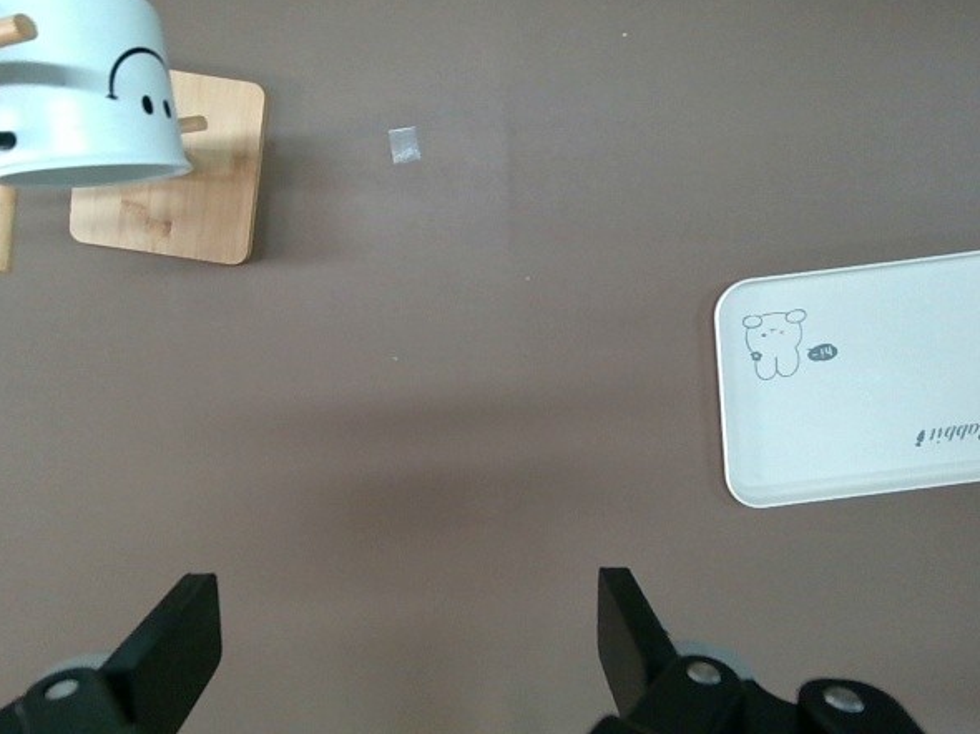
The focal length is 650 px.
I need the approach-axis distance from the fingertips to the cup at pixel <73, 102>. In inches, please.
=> Around 5.6 inches forward.
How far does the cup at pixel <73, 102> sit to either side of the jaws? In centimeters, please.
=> About 16.4 centimeters left, I think.
